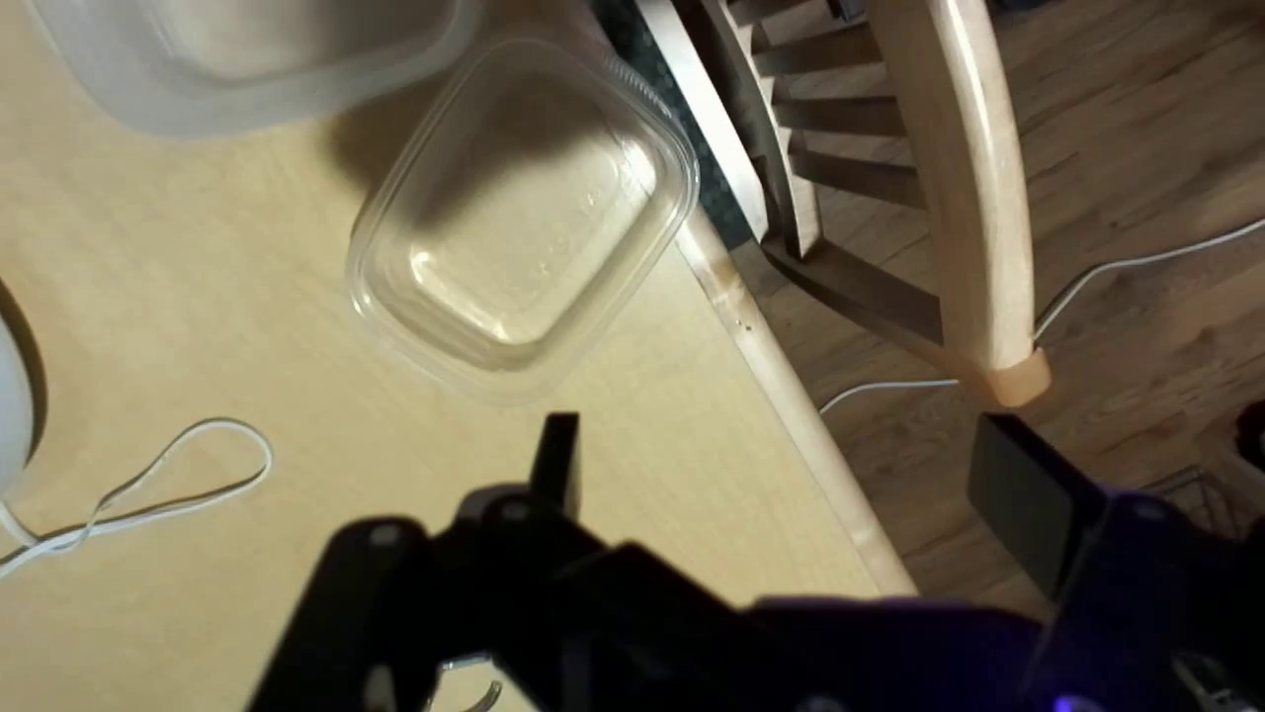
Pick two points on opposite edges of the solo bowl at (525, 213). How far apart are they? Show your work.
Actual size ≈ 16.9 cm
Opposite edges: (411, 136), (634, 291)
Size in the image = √((634 - 411)² + (291 - 136)²) = 272 px
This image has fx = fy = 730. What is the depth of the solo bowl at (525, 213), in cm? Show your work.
Depth = focal length × actual size / size in the image = 730 × 16.9 / 272 = 45.4 cm
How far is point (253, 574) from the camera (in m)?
0.574
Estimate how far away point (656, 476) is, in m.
0.547
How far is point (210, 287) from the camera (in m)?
0.485
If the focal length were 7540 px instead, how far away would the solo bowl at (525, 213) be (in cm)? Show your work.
Depth = focal length × actual size / size in the image = 7540 × 16.9 / 272 = 468.5 cm
